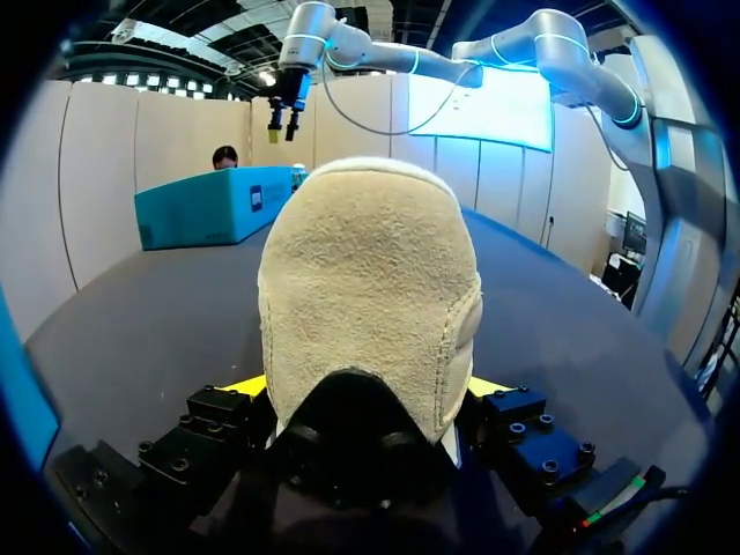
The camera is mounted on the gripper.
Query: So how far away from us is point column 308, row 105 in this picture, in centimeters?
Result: 200.8 cm
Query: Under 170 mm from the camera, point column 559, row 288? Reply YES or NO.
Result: NO
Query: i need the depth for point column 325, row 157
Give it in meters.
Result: 2.227 m
